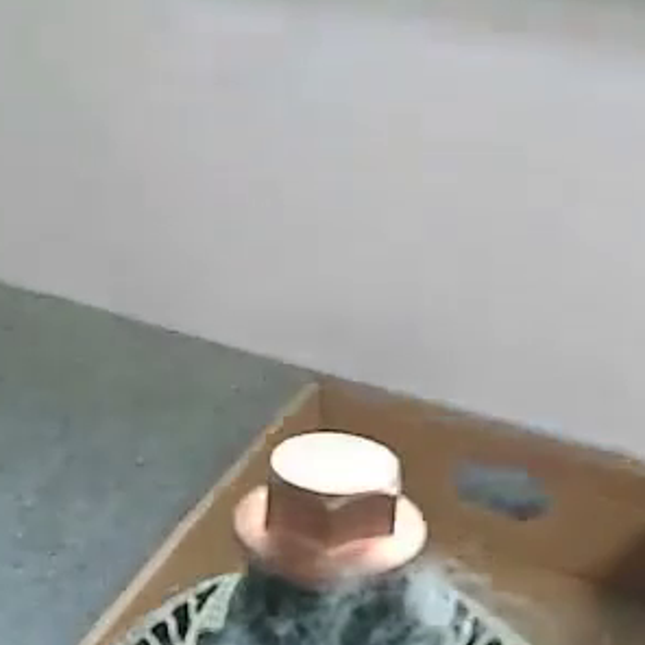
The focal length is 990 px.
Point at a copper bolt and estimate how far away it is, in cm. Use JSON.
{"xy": [332, 515], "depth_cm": 10.8}
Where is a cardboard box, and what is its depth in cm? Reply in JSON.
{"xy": [585, 545], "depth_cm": 45.0}
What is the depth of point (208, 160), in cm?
56.2
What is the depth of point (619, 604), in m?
0.447
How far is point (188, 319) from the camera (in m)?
0.627
